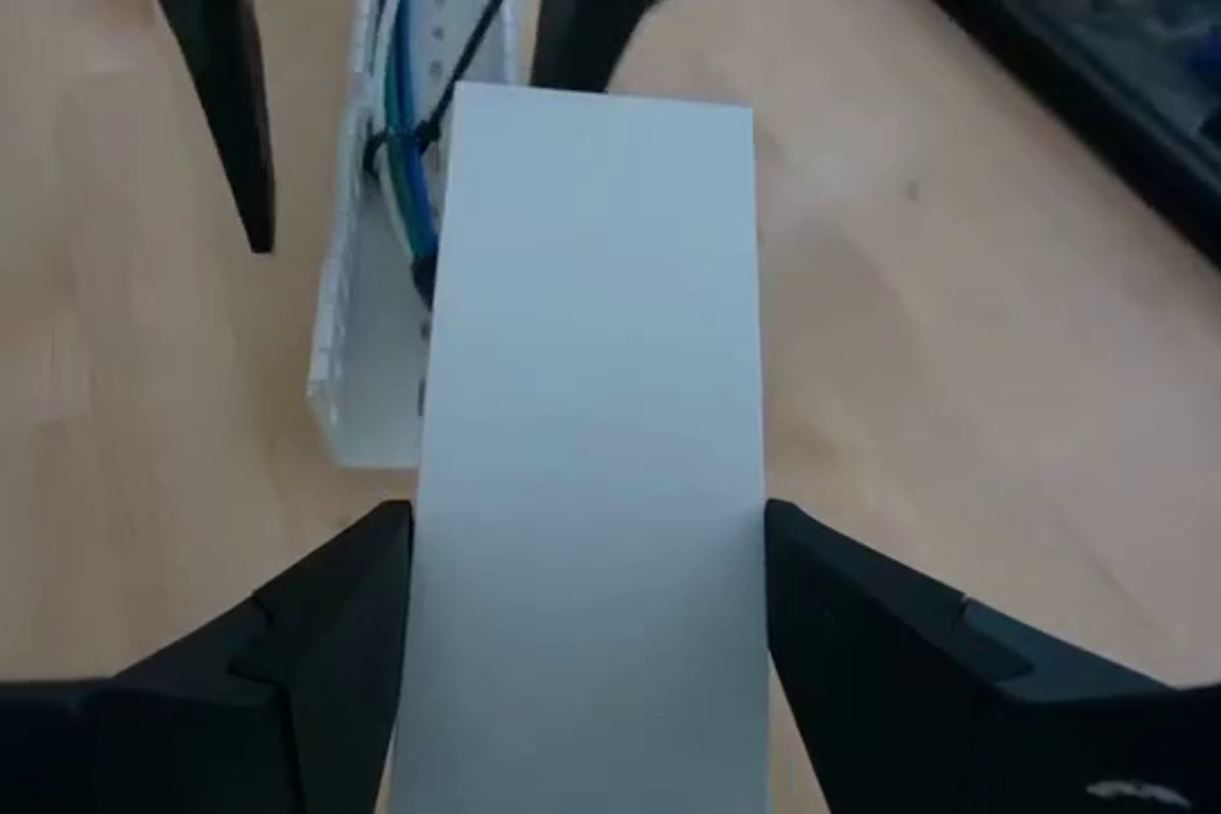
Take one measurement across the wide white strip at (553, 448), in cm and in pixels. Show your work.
Physical size ≈ 5.2 cm
Endpoints: (423, 448), (760, 448)
Apparent size = 760 - 423 = 337 px
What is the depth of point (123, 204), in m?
0.254
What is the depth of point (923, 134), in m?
0.320
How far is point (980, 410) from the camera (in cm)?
24.4
